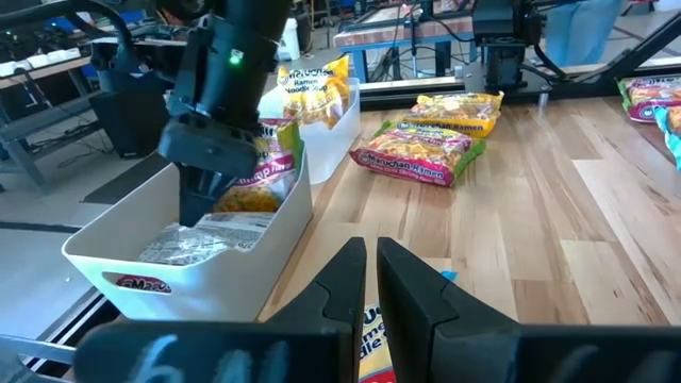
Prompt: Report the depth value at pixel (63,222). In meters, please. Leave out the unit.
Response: 2.239

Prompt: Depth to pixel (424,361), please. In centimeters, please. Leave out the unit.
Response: 6.4

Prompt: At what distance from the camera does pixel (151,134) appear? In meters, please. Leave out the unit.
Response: 3.033

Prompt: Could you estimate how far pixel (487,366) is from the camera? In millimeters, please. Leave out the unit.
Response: 43

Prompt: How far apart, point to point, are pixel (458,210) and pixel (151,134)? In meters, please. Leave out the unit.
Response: 3.283

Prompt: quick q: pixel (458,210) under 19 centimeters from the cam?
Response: no

